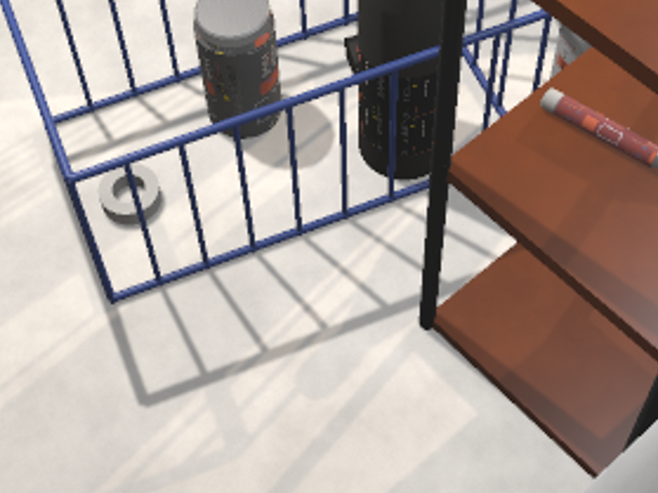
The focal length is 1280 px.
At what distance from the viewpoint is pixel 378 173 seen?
1.235 meters

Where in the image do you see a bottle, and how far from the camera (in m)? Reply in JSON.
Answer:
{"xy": [399, 34], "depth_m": 1.052}

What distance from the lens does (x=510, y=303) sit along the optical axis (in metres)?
1.142

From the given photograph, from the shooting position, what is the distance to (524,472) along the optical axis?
1076 mm

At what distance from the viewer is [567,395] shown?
109.5 cm

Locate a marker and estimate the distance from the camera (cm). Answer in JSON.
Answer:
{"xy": [612, 133], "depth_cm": 93.0}

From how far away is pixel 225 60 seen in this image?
1.153 metres

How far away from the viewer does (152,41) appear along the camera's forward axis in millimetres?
1330

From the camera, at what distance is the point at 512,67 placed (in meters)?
1.298

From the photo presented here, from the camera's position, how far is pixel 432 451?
1.088 m
